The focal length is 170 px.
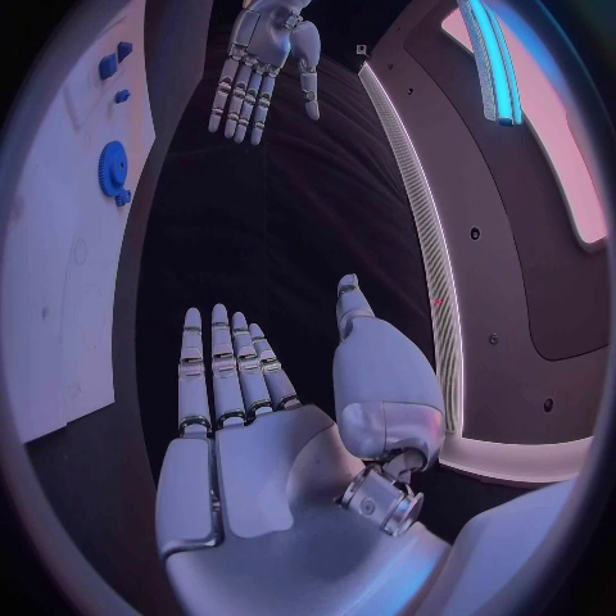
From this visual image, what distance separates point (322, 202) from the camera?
0.79 metres

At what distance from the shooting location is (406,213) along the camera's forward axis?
1221 millimetres

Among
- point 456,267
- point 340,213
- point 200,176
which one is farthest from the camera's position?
point 456,267

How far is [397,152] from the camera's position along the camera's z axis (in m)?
1.36

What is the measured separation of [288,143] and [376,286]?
77.8 centimetres

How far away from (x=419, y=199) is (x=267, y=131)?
133.5 centimetres

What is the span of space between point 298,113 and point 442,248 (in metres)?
1.34

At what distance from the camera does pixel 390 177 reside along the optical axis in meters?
1.22

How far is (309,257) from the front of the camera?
2.271 ft

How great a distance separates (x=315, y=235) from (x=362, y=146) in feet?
3.10

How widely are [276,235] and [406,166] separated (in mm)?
1572

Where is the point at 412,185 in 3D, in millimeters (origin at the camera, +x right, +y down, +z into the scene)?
(1018, -911, 1279)

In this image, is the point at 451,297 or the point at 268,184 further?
the point at 451,297

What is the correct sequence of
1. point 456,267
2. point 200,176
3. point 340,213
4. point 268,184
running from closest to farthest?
point 200,176 → point 268,184 → point 340,213 → point 456,267

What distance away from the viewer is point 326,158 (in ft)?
2.86

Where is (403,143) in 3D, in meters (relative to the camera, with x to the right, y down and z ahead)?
(1.042, -1.371, 1.317)

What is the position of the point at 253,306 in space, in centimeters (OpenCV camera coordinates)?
(-16.1, -0.3, 54.6)

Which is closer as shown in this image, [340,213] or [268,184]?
[268,184]

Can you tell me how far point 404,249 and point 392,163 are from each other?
0.79 m

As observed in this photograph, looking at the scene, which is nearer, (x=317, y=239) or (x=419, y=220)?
(x=317, y=239)

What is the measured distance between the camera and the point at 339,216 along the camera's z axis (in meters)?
0.83

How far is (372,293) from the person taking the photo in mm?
852

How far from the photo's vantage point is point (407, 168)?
130.2 cm
